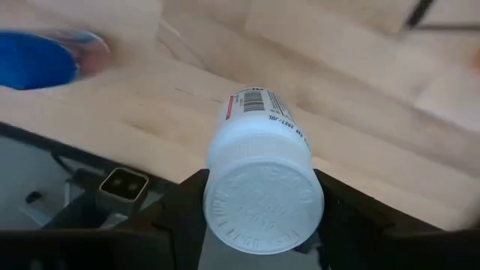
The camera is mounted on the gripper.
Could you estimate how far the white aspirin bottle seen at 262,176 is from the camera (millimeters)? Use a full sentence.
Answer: The estimated depth of the white aspirin bottle seen at 262,176 from the camera is 84 mm.
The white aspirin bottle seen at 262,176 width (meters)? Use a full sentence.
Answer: The real width of the white aspirin bottle seen at 262,176 is roughly 0.038 m.
